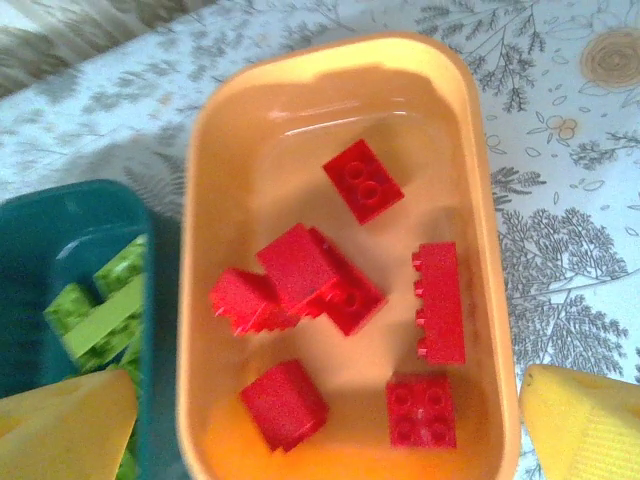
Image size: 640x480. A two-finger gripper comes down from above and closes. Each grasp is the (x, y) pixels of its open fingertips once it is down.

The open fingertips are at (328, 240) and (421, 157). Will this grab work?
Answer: No

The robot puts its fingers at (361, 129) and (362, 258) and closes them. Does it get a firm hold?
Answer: No

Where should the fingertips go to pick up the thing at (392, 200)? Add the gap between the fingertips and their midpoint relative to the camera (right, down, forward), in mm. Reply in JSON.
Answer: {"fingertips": [[337, 151], [402, 227]], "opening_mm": 69, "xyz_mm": [29, -34, 253]}

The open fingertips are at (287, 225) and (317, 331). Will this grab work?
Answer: Yes

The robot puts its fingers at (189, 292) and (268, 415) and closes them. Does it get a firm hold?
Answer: No

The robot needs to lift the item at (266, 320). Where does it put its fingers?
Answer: [[251, 231], [344, 347]]

